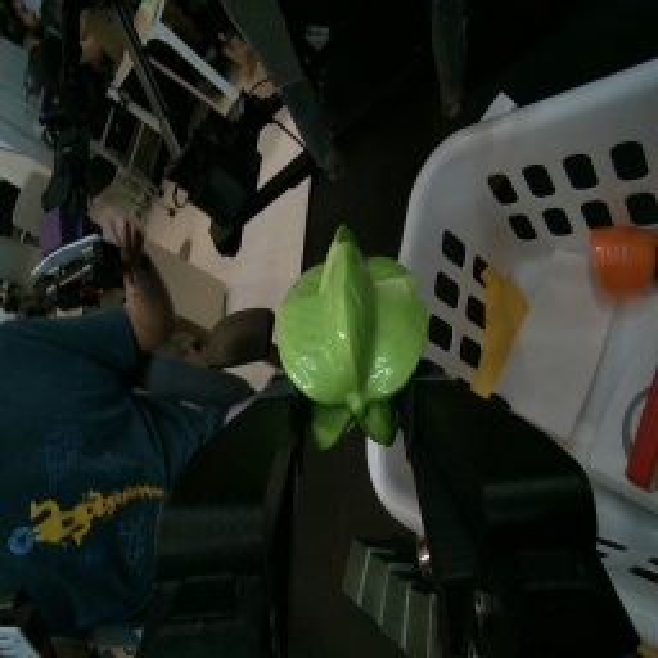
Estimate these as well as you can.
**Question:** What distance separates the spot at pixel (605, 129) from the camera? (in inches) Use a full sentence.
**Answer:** From where the picture was taken, the spot at pixel (605, 129) is about 8.7 in away.

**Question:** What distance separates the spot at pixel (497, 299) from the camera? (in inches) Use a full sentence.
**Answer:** From where the picture was taken, the spot at pixel (497, 299) is about 12.6 in away.

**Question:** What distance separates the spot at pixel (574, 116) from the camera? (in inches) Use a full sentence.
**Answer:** From where the picture was taken, the spot at pixel (574, 116) is about 8.8 in away.

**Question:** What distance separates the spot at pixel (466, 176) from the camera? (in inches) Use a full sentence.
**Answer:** From where the picture was taken, the spot at pixel (466, 176) is about 10.9 in away.

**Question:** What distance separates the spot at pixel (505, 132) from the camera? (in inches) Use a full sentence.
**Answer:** From where the picture was taken, the spot at pixel (505, 132) is about 9.8 in away.

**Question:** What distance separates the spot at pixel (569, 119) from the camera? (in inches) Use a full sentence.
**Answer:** From where the picture was taken, the spot at pixel (569, 119) is about 8.9 in away.

